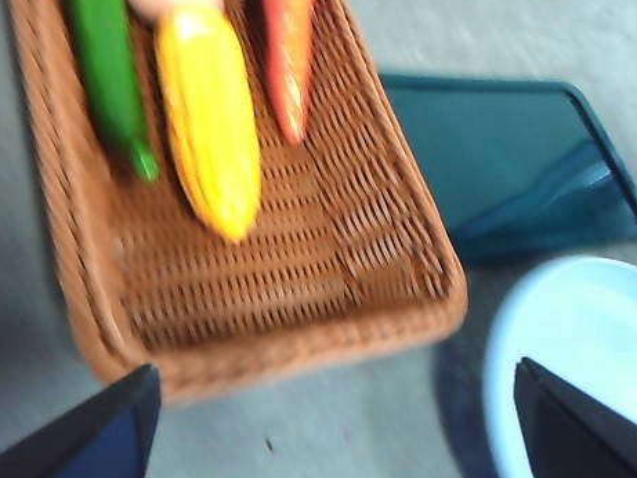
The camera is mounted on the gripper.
Input: What move in the plane perpendicular to the gripper's axis makes the tool tip face the yellow corn head-on (mm)? A rough figure will do. Say it as you would aloud.
Output: Sixty-eight millimetres left and eight millimetres up
Input: how much do i slide the jaws over and up or down so they're lined up on the green vegetable
Measure in mm. A rough figure will do. Say it as you would aloud.
Output: One hundred twenty-three millimetres left and forty-three millimetres up
Input: Could you work out how far sideways the hand has to go to line up with the plate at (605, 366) (mm)? A rough figure will do. Say it as you would aloud.
Output: One hundred eighty-six millimetres right
Input: image from the wrist: is it up or down to get on the carrot
Output: Up
Input: Does aligning the hand with the dark flat tray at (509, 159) involve moving right? Yes or no?
Output: Yes
Input: Relative to the hand, does the brown wicker basket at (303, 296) fall on the left or right?
Output: Left
Input: Can you see if the carrot is left of the fingertips? Yes or no?
Output: Yes
Input: What advance is still needed to bring the fingertips level with the yellow corn (mm)? A rough figure will do. Say it as you would aloud.
Output: Two hundred fourteen millimetres
